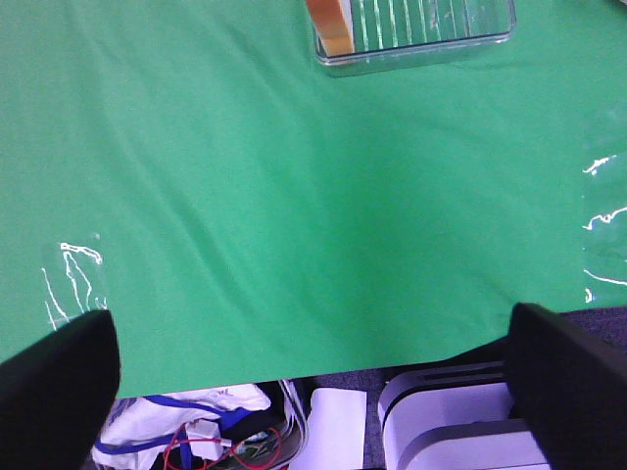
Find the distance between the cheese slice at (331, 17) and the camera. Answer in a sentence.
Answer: I'd estimate 30 cm.
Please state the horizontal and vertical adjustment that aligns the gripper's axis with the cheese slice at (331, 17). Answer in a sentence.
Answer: Shift it 2 cm to the right and 8 cm up.
